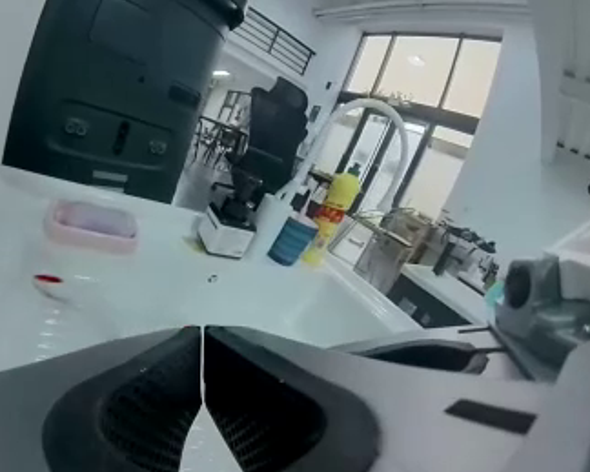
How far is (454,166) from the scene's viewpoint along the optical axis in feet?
15.767

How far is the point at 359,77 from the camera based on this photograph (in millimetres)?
6039

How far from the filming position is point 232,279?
442 mm

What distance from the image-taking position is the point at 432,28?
4847mm

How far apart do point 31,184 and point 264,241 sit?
388mm

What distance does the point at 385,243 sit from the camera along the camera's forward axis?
169.20 inches

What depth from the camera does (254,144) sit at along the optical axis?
1.628 meters

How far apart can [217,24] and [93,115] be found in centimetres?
43.2

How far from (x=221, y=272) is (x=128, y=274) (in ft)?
0.506

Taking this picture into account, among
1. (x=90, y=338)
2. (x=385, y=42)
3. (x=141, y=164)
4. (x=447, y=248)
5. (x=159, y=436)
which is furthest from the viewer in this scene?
(x=385, y=42)

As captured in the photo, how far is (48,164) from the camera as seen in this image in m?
0.423

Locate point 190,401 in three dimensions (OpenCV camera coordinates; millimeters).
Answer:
(-36, 66, 96)

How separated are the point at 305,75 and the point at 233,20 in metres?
6.555

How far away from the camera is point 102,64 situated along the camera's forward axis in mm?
412

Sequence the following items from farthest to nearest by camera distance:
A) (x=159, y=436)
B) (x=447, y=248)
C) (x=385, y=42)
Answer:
1. (x=385, y=42)
2. (x=447, y=248)
3. (x=159, y=436)

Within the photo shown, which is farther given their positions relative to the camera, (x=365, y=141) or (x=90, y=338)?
(x=365, y=141)

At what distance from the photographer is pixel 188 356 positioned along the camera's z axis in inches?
3.68

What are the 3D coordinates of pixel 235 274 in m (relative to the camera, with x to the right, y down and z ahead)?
(-0.095, 0.065, 0.453)

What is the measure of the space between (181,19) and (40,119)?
0.417 meters

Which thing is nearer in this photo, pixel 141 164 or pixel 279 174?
pixel 141 164

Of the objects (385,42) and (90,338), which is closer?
(90,338)

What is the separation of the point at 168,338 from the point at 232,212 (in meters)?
0.351

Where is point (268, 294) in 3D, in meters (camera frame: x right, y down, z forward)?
(-0.043, 0.102, 0.486)
